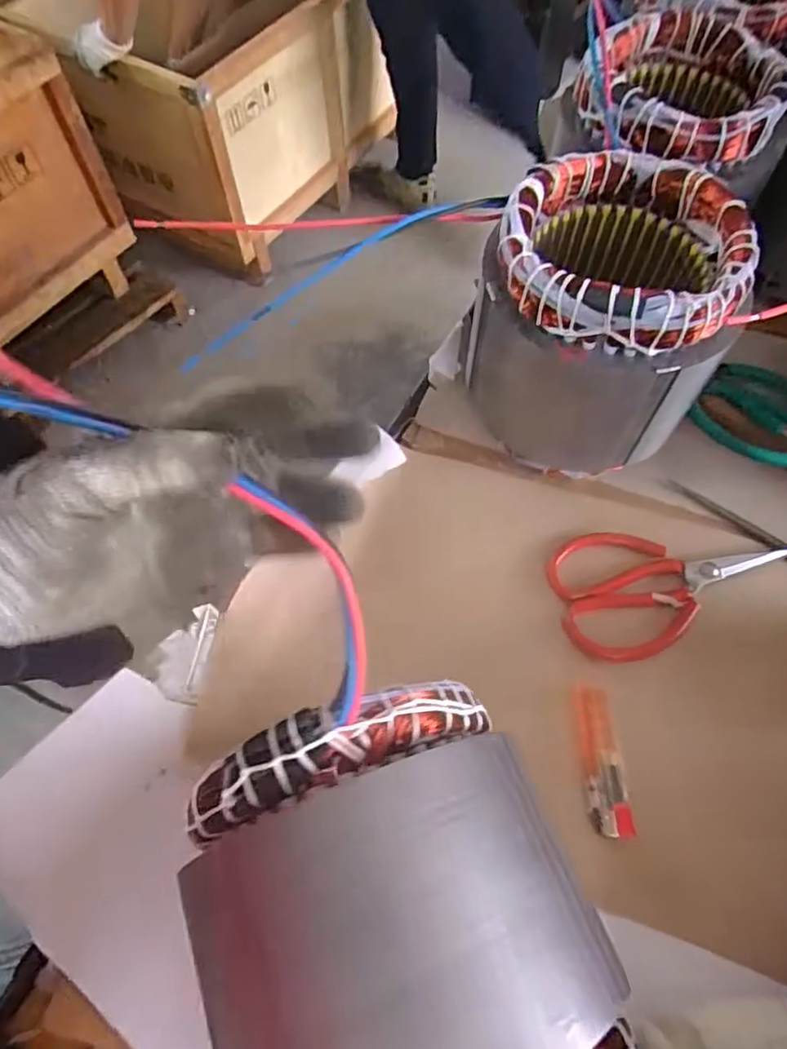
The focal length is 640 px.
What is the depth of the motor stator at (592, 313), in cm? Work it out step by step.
Edges: (608, 151), (608, 473)
Physical span ≈ 20.9 cm
Span in the image = 473 − 151 = 322 px
Depth = focal length × physical span / span in the image = 640 × 20.9 / 322 = 41.5 cm
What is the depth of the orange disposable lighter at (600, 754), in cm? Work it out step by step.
Edges: (584, 686), (615, 839)
Physical span ≈ 9.0 cm
Span in the image = √((615 − 584)² + (839 − 686)²) = 156 px
Depth = focal length × physical span / span in the image = 640 × 9.0 / 156 = 36.9 cm
